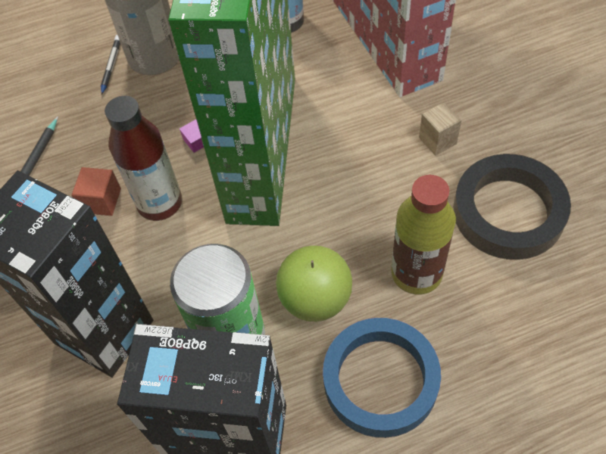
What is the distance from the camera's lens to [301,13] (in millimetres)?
888

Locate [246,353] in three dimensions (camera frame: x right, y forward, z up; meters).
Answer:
(-0.039, 0.514, -0.088)

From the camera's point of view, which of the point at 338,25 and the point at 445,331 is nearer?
the point at 445,331

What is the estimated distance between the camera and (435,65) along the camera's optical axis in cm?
81.5

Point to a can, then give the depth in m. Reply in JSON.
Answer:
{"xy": [216, 290], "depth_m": 0.586}

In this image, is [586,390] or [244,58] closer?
[244,58]

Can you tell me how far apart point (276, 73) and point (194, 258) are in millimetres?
198

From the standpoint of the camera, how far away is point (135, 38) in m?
0.82

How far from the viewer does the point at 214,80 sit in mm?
573

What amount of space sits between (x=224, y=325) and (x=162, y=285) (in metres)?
0.15

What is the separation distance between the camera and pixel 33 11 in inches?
37.11

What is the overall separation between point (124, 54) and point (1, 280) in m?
0.38

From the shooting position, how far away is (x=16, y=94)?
87.0 cm

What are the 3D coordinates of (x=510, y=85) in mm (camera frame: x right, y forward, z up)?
(235, 836, 160)

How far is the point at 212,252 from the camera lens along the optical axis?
60.5 centimetres

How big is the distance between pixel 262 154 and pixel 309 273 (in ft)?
0.37

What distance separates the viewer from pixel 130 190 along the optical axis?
0.73 metres

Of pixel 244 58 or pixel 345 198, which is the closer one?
pixel 244 58
